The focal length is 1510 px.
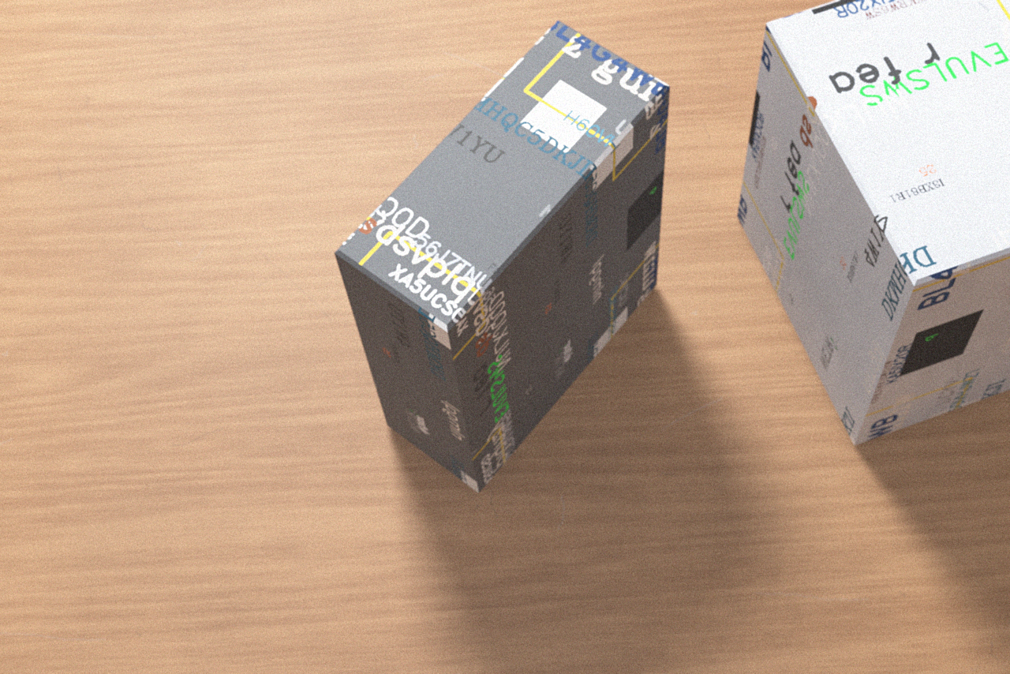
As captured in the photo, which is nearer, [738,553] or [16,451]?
[738,553]

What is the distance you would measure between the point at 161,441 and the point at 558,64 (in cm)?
13.7

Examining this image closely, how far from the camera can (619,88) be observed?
30.4 centimetres

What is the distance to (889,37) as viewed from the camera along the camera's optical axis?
0.313 m

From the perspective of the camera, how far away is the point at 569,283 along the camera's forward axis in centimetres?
32.2

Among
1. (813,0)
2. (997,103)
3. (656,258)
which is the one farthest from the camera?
(813,0)

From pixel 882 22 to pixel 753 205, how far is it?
0.215ft

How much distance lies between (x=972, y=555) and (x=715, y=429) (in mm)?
65

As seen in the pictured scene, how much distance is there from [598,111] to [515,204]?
1.07 inches

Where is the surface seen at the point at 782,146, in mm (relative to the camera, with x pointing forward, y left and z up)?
(333, -61, 42)

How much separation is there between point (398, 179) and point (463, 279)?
11.7 cm

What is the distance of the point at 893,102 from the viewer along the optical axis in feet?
1.001

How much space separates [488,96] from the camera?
1.001ft

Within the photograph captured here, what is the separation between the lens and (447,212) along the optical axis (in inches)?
11.53

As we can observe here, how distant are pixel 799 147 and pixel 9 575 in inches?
8.08

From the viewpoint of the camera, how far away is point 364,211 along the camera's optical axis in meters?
0.393

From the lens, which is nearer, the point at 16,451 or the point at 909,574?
the point at 909,574

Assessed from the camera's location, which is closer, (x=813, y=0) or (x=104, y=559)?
(x=104, y=559)

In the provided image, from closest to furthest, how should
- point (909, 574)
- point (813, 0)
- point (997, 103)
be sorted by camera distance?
point (997, 103) < point (909, 574) < point (813, 0)

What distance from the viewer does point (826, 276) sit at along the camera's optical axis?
333 mm

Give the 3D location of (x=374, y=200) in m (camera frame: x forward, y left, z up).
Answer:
(0.394, 0.034, 0.036)

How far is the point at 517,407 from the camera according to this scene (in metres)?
0.341

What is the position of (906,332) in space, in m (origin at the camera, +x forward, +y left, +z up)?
(0.305, -0.081, 0.001)
